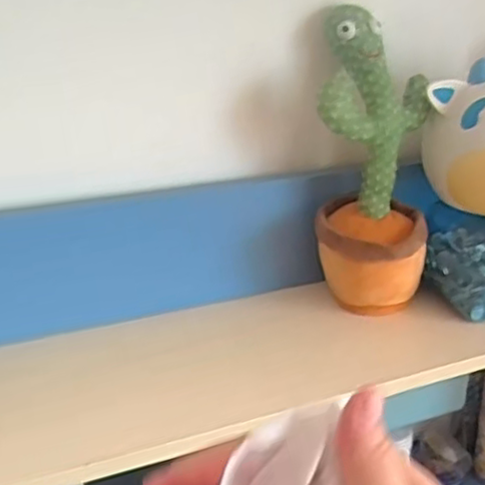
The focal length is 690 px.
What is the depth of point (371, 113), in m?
0.639
